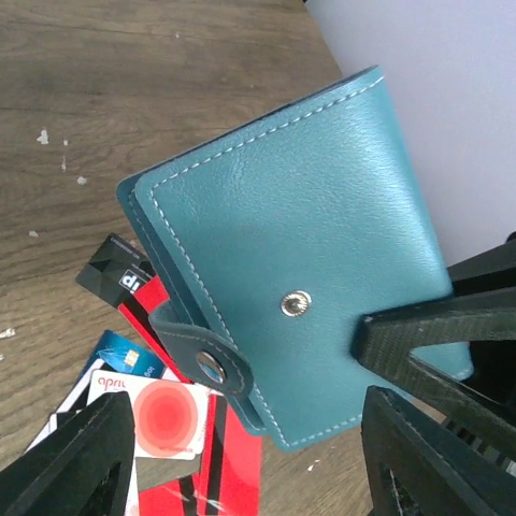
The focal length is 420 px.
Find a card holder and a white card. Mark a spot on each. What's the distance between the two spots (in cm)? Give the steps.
Card holder: at (286, 230), depth ≈ 11.4 cm
White card: at (169, 409), depth ≈ 31.5 cm
Offset in the image plane ≈ 13.7 cm
Depth offset = 31.5 − 11.4 = 20.1 cm
Distance = √(offset in the image plane² + depth offset²) = √(13.7² + 20.1²) = 24.3 cm
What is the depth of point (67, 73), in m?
0.375
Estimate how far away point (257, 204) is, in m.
0.110
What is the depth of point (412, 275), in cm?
12.4
